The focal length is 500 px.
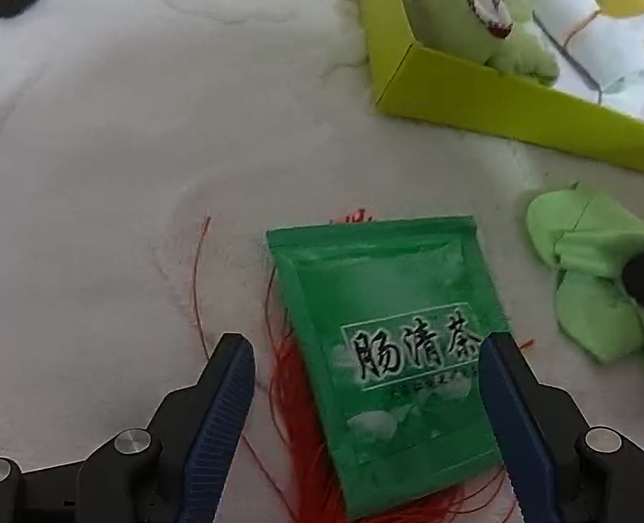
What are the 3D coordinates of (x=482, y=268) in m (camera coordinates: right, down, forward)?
(0.051, 0.003, 0.152)

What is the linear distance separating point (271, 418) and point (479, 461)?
5.8cm

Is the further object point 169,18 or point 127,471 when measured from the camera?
point 169,18

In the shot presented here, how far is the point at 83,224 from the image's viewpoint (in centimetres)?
13.2

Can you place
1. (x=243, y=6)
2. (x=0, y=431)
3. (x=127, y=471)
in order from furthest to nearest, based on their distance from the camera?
(x=243, y=6) → (x=0, y=431) → (x=127, y=471)

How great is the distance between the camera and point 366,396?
12.2cm

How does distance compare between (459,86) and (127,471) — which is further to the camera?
(459,86)

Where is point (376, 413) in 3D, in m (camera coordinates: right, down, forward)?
(0.013, 0.039, 0.121)

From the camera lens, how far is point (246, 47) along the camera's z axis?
0.584ft

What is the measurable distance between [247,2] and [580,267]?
6.87 inches

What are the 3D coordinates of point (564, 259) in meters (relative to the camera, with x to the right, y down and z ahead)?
(0.092, 0.001, 0.172)

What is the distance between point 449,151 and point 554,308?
73mm

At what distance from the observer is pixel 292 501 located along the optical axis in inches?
4.61

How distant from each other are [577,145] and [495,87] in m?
0.066

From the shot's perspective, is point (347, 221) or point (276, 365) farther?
point (347, 221)

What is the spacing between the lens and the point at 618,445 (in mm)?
70

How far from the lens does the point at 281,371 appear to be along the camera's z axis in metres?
0.131

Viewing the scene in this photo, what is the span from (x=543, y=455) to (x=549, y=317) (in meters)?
0.103

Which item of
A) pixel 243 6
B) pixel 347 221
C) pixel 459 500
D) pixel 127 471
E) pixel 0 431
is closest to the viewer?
pixel 127 471

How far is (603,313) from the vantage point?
6.62 inches

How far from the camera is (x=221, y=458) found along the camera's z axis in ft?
0.301

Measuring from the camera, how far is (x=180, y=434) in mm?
82

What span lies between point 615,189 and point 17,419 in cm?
25.6
